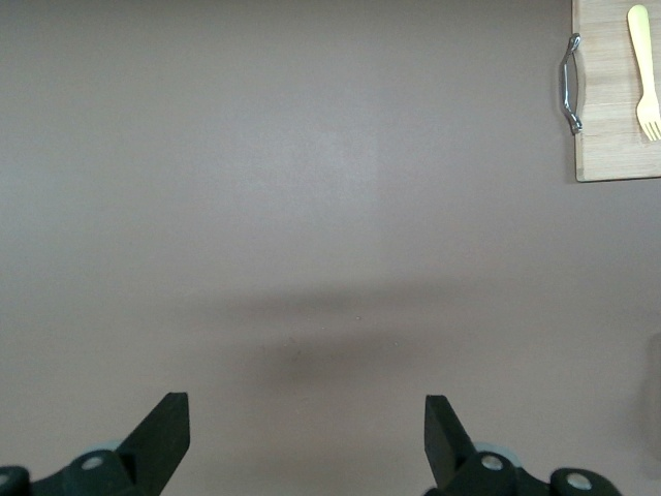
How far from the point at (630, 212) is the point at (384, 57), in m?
0.371 m
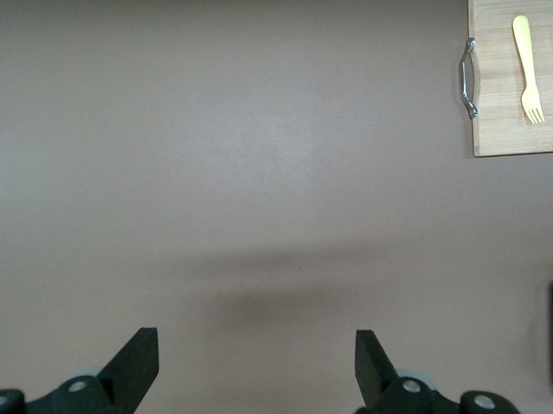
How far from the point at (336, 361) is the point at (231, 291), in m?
0.204 m
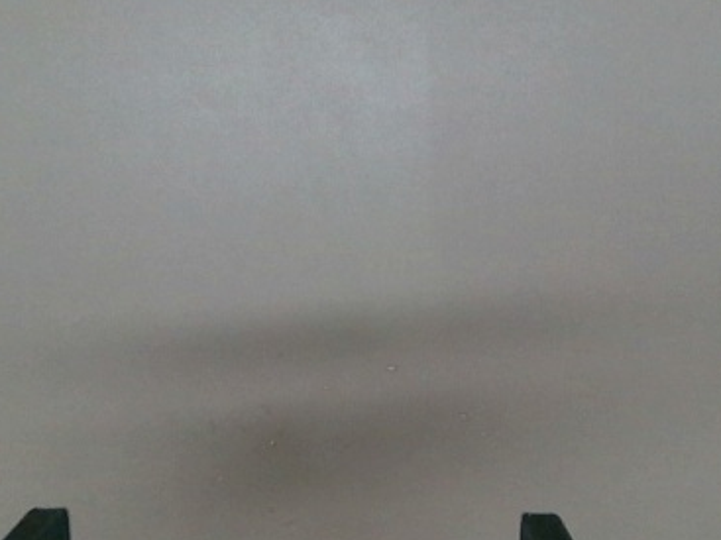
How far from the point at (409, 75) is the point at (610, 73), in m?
0.134 m
